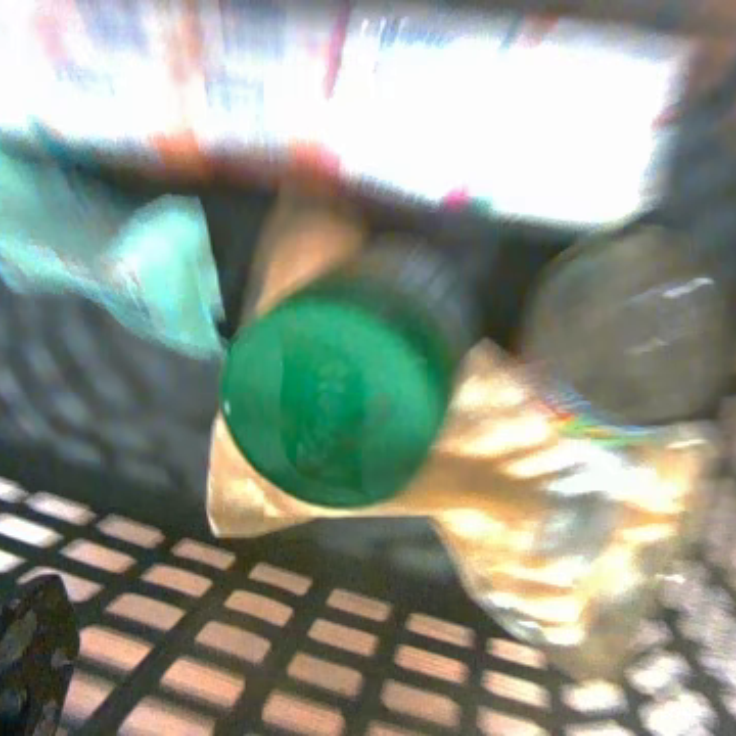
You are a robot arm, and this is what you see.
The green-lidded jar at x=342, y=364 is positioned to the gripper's left.
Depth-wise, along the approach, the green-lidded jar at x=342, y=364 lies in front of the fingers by 98 millimeters.
